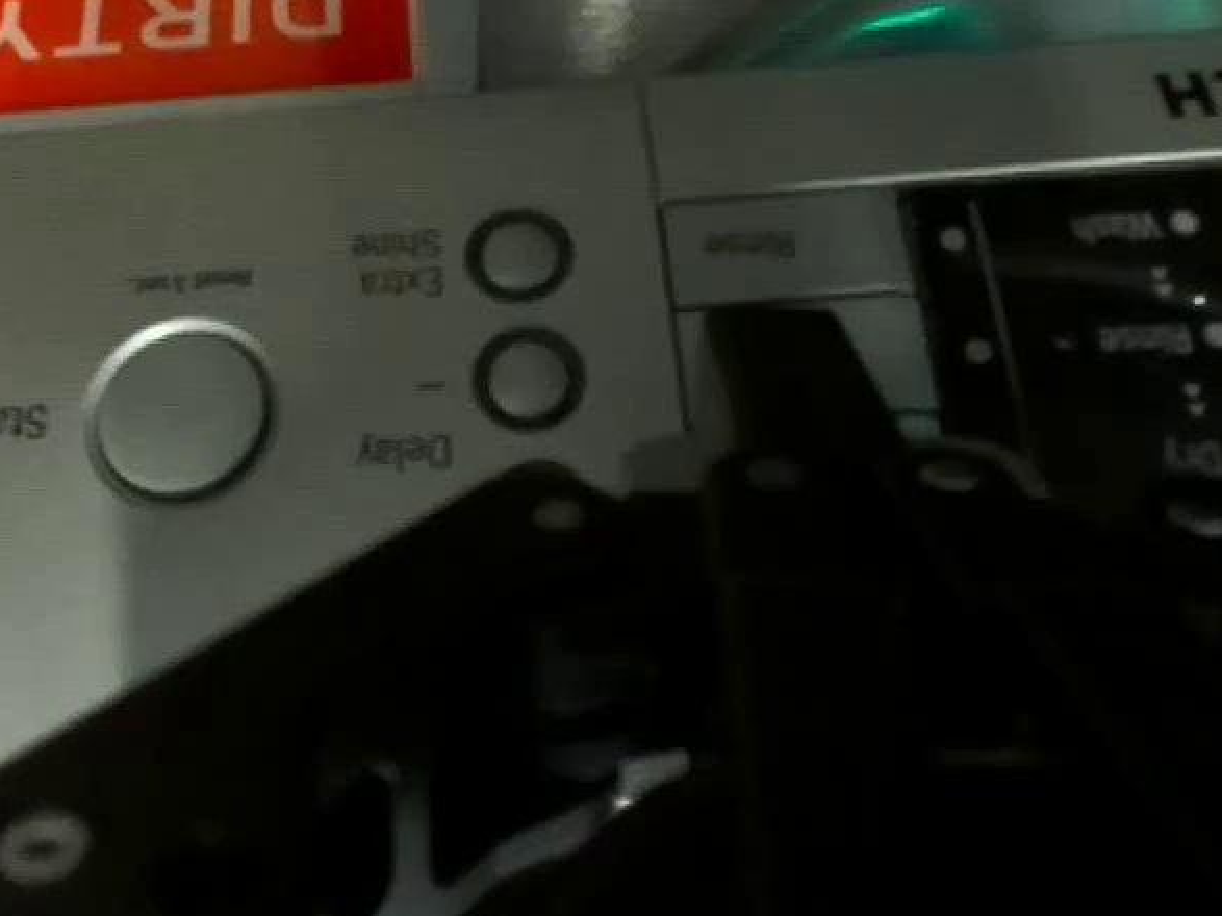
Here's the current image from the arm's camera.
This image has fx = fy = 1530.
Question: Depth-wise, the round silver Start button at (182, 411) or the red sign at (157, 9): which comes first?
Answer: the round silver Start button

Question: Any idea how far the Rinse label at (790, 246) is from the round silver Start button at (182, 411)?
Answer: around 8 centimetres

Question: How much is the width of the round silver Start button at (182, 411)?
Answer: around 2 centimetres

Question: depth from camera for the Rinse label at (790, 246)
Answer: around 19 centimetres

